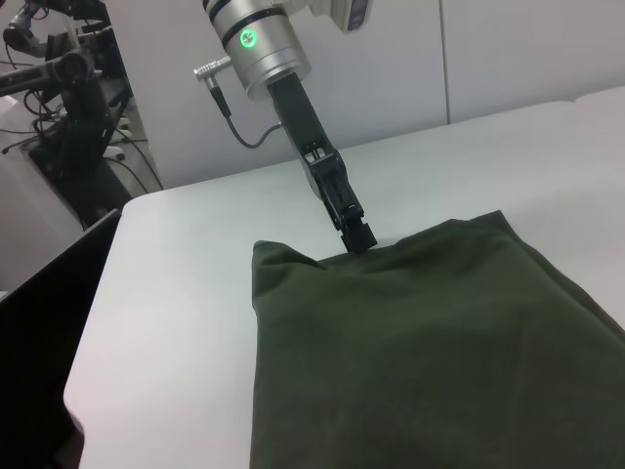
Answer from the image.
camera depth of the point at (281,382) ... 35 centimeters
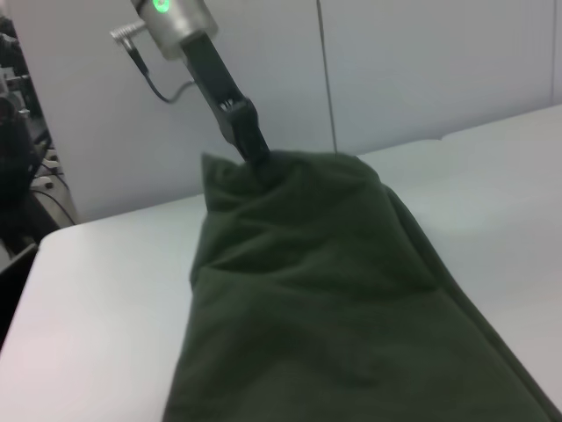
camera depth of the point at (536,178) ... 62 centimeters
